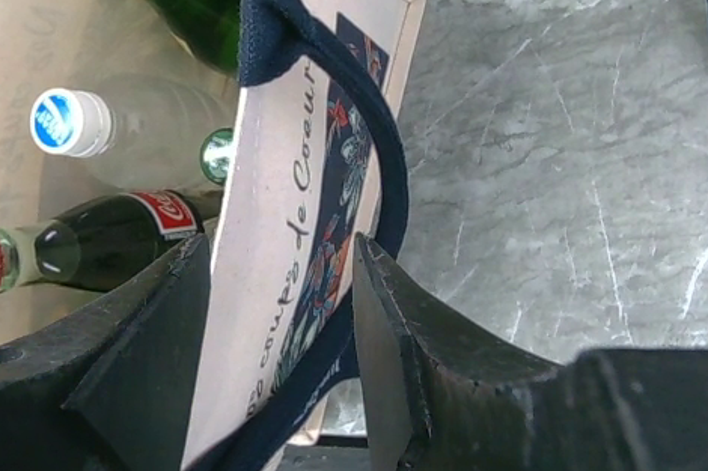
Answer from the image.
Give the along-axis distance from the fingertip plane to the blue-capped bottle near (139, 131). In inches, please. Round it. 5 in
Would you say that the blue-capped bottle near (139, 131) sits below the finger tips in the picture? no
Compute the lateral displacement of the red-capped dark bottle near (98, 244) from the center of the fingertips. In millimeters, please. left by 93 mm
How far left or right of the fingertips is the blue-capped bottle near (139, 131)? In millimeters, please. left by 75 mm
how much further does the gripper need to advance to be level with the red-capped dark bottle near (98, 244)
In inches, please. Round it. 3 in
